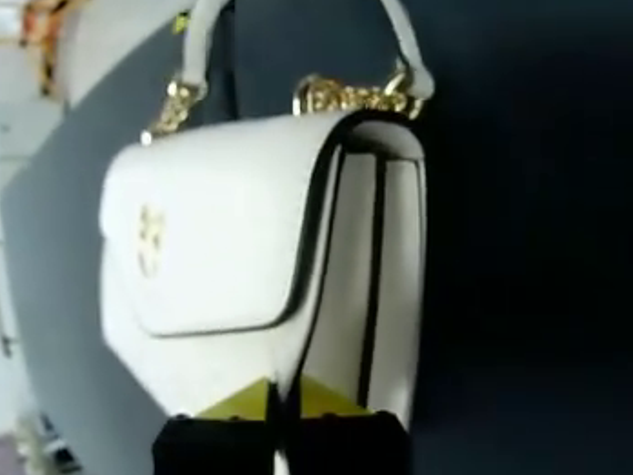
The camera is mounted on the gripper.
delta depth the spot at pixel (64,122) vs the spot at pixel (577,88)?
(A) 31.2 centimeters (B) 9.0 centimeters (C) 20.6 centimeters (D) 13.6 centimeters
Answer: A
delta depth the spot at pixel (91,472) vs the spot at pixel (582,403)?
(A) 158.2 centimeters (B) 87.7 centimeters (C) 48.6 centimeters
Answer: C
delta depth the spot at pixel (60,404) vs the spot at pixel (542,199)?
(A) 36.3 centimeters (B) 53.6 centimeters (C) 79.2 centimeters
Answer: B
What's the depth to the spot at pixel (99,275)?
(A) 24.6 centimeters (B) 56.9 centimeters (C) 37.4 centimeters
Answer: C
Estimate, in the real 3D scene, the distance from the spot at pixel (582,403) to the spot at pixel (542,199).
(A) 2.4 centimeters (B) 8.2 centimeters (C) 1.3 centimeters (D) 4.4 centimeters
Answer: B
